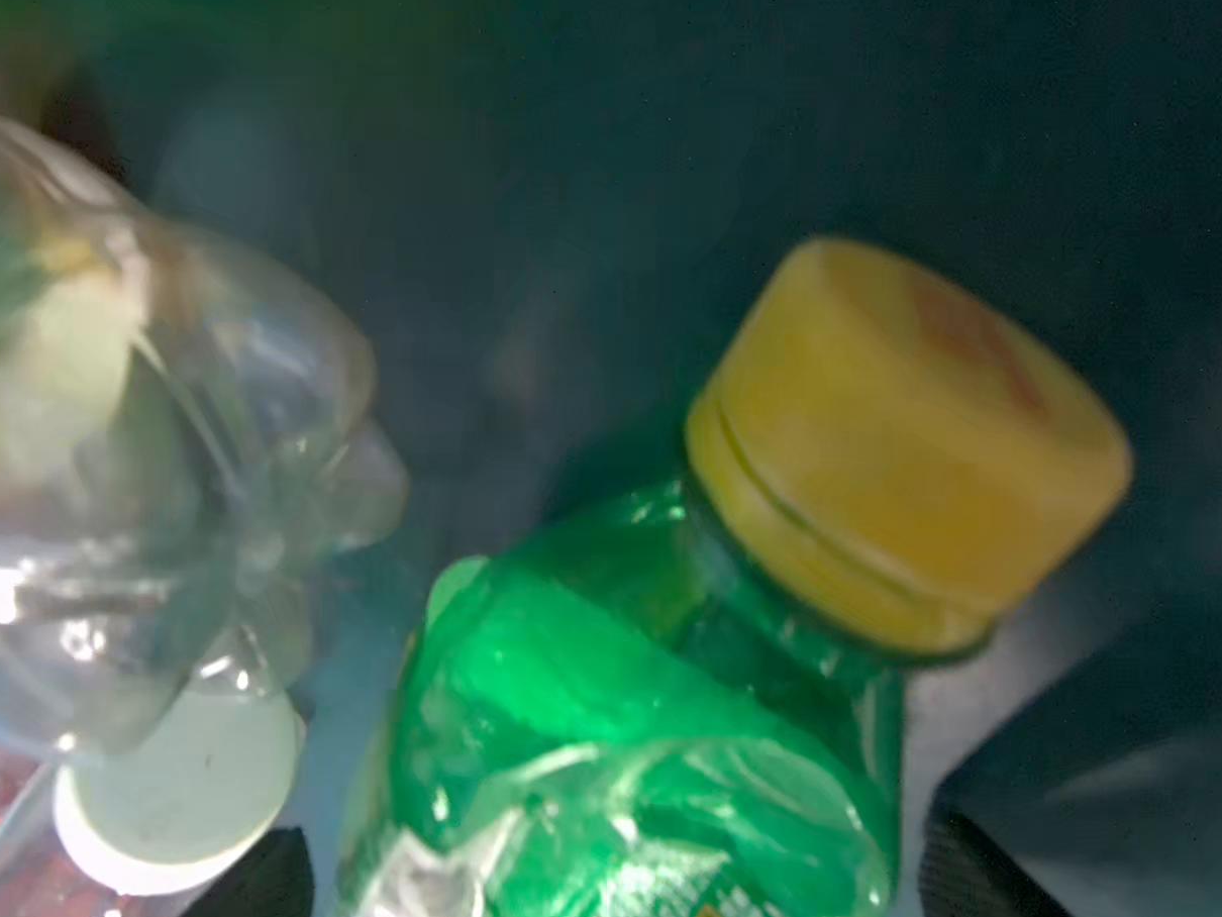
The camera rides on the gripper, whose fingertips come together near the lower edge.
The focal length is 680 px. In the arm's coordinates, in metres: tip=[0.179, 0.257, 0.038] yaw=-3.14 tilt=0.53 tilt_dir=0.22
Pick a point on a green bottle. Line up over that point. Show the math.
Green bottle: pixel (621, 858)
Spot straight below the gripper: (585, 858)
Gap right in the image ~ 0.008 m
Gap up in the image ~ 0.017 m
Image right, in the arm's axes = (cos(yaw), sin(yaw)) = (cos(-3.14), sin(-3.14)) = (-1.000, -0.002)
Image up, in the arm's axes = (-sin(yaw), cos(yaw)) = (0.002, -1.000)
Move = gap right * image right + gap up * image up = 0.008 * (-1.000, -0.002) + 0.017 * (0.002, -1.000) = (-0.008, -0.017) m
Goal = tip + move = (0.179, 0.257) + (-0.008, -0.017) = (0.171, 0.240) m
Distance to move = sqrt((-0.008)**2 + (-0.017)**2) = 0.019 m
Lined up before the move (within 0.02 m)? 0.019 < 0.02, so yes
